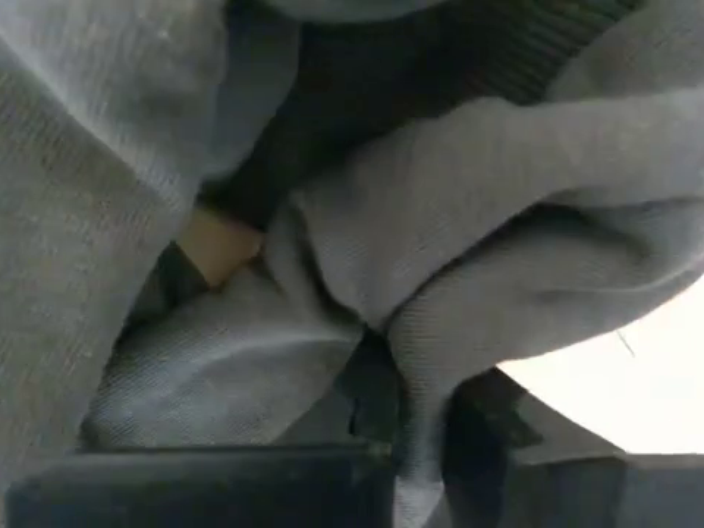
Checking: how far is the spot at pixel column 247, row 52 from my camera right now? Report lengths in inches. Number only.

3.6

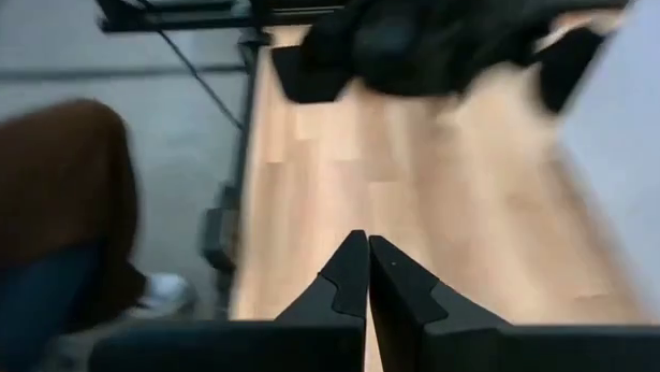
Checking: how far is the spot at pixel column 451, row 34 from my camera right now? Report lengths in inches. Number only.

14.1

